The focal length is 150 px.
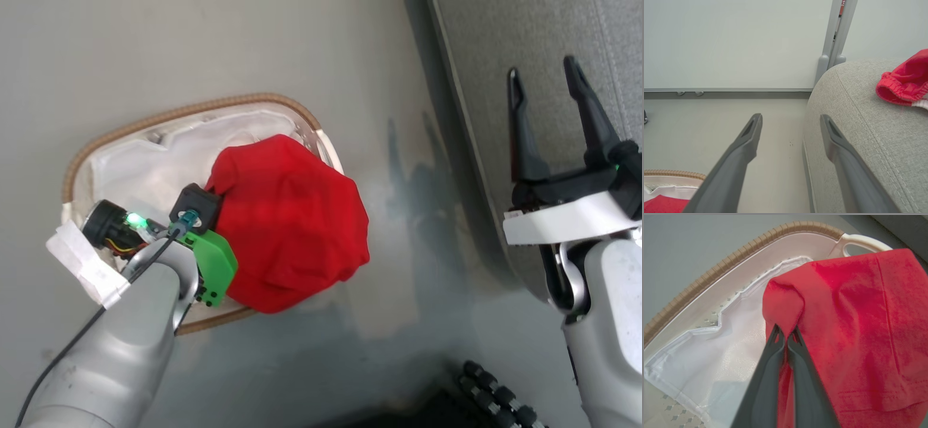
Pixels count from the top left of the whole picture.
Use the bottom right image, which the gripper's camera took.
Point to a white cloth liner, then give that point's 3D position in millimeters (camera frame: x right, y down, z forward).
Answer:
(710, 363), at (-105, 58, 196)

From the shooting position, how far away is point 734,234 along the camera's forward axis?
0.31m

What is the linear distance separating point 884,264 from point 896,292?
32 mm

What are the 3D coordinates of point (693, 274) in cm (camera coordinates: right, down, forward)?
(-19.3, -9.7, 28.5)

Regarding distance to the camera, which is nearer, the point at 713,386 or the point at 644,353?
the point at 644,353

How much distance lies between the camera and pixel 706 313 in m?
0.17

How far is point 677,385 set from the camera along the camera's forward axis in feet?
0.53

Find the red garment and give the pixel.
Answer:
(858,333)

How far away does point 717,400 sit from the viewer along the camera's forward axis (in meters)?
0.19

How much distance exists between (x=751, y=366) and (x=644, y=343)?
0.427 ft

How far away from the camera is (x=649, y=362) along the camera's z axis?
0.13 m

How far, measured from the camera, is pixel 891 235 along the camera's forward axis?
33.8cm

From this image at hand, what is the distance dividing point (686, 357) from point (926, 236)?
443 millimetres

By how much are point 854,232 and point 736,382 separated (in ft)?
1.39

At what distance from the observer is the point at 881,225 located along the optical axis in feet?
1.13

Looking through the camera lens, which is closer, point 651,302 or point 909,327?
point 909,327

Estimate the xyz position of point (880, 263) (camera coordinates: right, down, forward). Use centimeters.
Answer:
(9.6, -5.9, 14.3)

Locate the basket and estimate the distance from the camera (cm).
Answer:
(681, 301), 13.2 cm

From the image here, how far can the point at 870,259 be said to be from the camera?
0.474 ft

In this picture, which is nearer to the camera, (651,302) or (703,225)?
(651,302)
